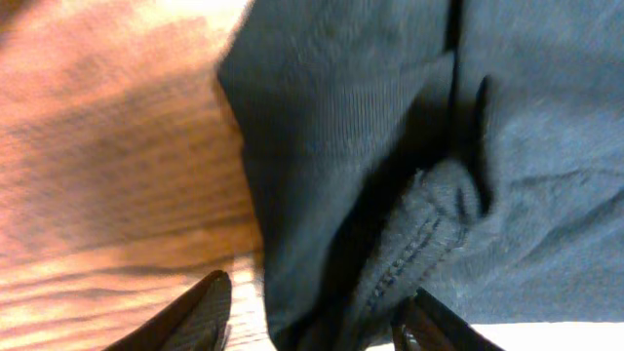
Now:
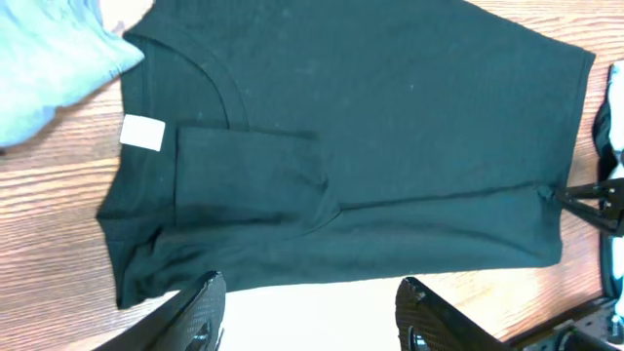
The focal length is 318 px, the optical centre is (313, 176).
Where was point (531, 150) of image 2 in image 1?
out of view
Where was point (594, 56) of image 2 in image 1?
out of view
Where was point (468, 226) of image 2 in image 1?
out of view
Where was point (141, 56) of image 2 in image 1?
out of view
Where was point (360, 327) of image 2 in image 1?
out of view
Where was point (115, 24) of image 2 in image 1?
out of view
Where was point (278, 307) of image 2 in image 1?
out of view
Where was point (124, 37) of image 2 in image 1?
out of view
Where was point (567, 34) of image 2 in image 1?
out of view
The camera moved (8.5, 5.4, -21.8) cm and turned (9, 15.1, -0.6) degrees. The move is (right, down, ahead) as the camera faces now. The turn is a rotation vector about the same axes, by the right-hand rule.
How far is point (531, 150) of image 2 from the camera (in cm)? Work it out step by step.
Match in image 1: out of view, so can't triangulate
Estimated depth ≈ 48.1 cm
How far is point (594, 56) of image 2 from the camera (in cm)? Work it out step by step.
Match in image 1: out of view, so can't triangulate
Estimated depth ≈ 51.2 cm
